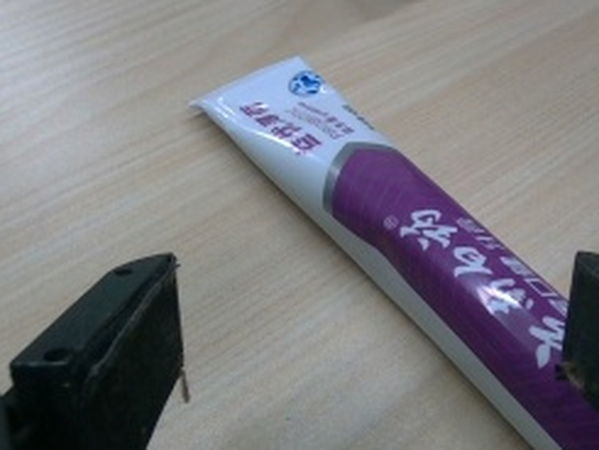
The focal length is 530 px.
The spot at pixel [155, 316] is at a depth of 86mm.
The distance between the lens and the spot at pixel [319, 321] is 143mm.
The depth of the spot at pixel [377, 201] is 139mm.
